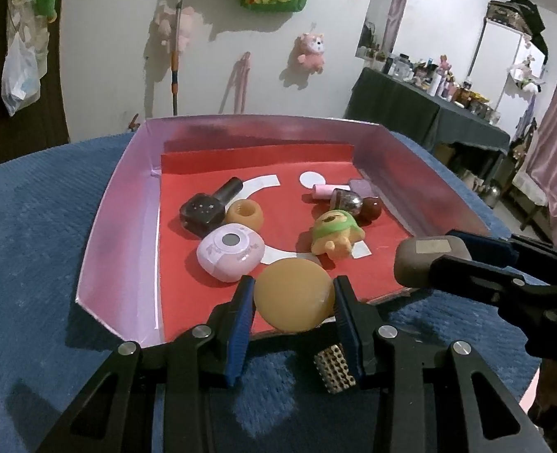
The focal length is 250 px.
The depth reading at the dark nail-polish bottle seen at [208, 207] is 22.2 centimetres.
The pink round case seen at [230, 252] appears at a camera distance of 18.2 centimetres.
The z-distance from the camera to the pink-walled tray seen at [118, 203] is 16.3 centimetres.
